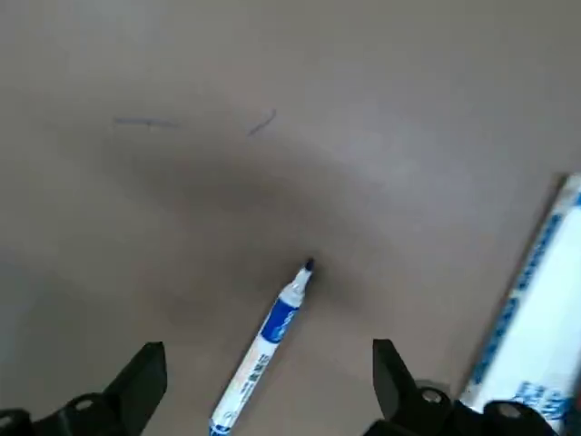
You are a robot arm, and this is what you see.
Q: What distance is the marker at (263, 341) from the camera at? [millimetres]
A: Maybe 222 millimetres.
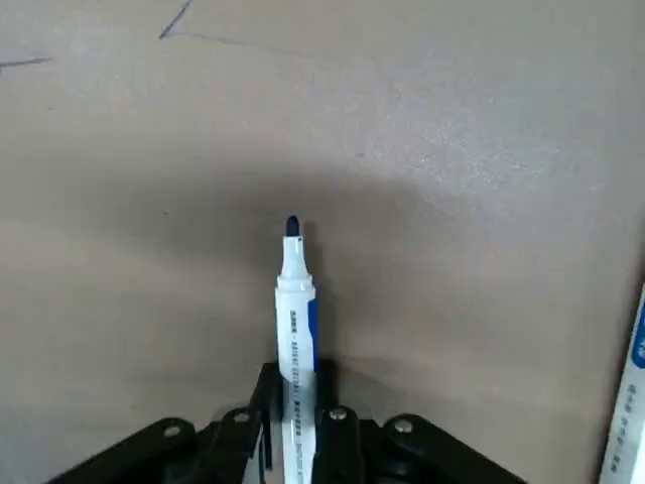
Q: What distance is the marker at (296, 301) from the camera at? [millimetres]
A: Maybe 133 millimetres.
